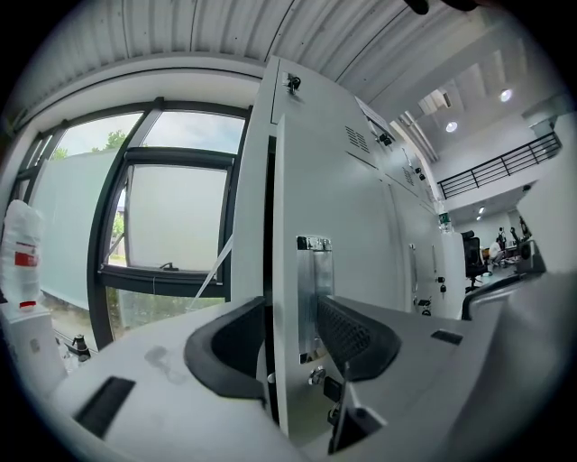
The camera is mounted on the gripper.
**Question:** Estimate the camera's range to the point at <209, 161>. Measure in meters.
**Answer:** Around 0.802 meters

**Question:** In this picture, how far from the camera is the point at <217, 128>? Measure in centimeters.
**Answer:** Around 94.1 centimeters

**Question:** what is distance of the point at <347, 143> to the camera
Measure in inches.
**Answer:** Around 9.4 inches

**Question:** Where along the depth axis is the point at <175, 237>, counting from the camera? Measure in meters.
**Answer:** Around 0.756 meters

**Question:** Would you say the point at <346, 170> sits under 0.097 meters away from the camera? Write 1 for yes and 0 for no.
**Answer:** 0

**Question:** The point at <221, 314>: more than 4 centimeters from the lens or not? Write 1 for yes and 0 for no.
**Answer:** 1

